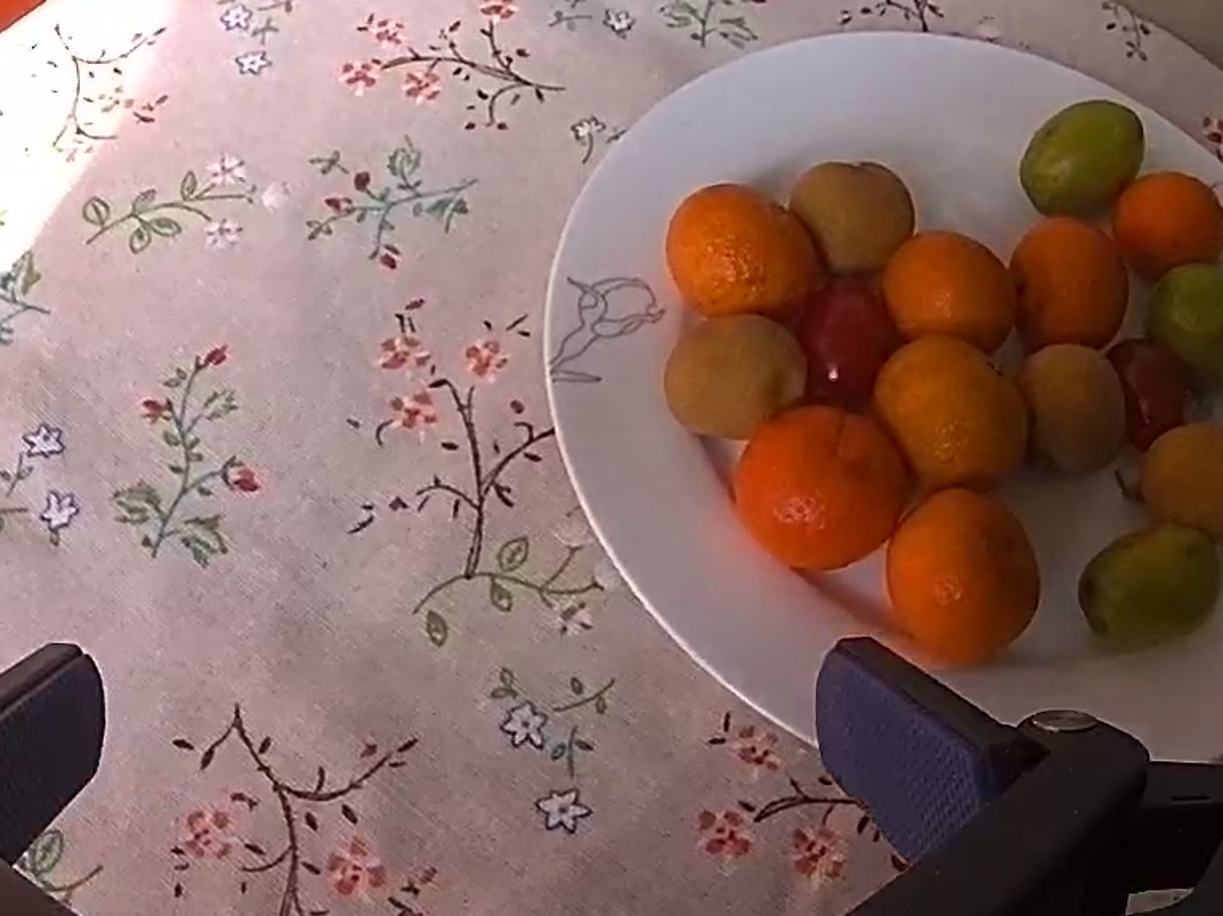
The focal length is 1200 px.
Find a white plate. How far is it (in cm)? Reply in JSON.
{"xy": [953, 112], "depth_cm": 29.2}
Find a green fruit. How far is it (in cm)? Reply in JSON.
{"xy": [1086, 147], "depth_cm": 26.0}
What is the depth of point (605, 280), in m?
0.26
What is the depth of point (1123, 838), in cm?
8.0
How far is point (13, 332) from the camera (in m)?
0.28
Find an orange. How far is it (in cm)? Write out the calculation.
Location: (821, 479)
Edges: (782, 561), (855, 414)
Size in the image = √((855 − 782)² + (561 − 414)²) = 164 px
Actual size ≈ 3.1 cm
Distance = focal length × actual size / size in the image = 1200 × 3.1 / 164 = 22.7 cm
